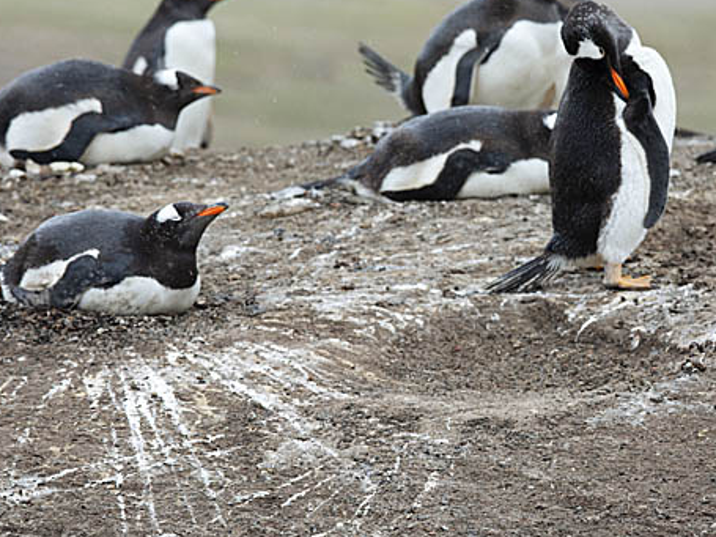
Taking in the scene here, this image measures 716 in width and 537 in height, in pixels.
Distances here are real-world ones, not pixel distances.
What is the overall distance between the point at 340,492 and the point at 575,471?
632 mm

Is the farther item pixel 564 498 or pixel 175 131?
pixel 175 131

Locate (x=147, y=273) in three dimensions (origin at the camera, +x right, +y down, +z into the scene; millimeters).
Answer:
(-710, 16, 8561)

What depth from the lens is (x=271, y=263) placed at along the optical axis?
1015 centimetres

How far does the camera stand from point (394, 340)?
8387 millimetres

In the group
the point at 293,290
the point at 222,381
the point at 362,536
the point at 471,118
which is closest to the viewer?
the point at 362,536

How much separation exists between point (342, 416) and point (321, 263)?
2783 millimetres

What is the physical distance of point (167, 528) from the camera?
20.0 feet

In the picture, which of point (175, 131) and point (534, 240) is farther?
point (175, 131)

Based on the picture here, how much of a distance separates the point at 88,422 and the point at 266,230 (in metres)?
3.93

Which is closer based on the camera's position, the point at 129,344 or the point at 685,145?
the point at 129,344

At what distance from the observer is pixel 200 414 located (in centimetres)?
728

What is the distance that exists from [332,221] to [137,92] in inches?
107

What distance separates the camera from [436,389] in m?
7.79

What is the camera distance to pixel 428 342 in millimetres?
8433

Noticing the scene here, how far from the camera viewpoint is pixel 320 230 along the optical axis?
10.9 m

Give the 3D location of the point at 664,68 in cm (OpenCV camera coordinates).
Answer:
(107, -70, 889)

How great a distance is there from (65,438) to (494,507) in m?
1.37

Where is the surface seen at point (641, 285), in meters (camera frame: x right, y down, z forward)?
(0.99, 0.06, 8.91)

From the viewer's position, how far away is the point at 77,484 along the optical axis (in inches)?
257

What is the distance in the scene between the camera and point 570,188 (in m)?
8.91

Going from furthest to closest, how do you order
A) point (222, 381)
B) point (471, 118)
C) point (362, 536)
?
1. point (471, 118)
2. point (222, 381)
3. point (362, 536)

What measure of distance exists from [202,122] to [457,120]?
4.00m
